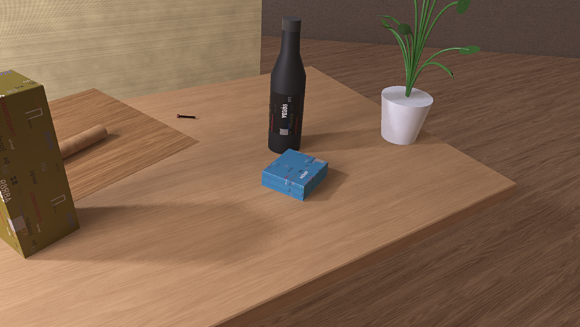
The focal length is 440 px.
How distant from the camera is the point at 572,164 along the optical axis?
88.66 inches

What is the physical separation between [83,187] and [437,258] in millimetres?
1315

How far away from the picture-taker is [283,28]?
0.684m

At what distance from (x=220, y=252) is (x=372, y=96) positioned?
7.897 ft

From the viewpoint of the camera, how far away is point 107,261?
54.4 centimetres

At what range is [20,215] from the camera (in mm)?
512

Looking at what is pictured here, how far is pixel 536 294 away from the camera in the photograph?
1.496m

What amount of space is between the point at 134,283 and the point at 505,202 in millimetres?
1819

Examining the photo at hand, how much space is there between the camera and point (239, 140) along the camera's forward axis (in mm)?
816

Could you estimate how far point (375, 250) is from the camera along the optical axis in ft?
1.947

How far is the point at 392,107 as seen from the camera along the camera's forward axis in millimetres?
799

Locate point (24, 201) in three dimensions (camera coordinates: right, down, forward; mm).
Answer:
(-309, 44, 510)

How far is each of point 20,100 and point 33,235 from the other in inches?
6.82

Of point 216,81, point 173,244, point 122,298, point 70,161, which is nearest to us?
point 122,298

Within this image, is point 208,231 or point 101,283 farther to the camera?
point 208,231

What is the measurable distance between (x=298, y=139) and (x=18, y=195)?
435 millimetres

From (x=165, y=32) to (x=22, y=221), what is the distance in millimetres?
811

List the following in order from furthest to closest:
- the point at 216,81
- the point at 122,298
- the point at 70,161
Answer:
the point at 216,81, the point at 70,161, the point at 122,298

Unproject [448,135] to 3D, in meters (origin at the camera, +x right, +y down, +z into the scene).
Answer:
(0.882, -0.153, 2.433)

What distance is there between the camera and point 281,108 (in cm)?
73.7

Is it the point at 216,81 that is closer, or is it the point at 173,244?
the point at 173,244

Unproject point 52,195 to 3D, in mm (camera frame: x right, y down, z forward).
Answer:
(-291, 39, 537)

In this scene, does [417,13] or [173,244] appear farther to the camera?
[417,13]
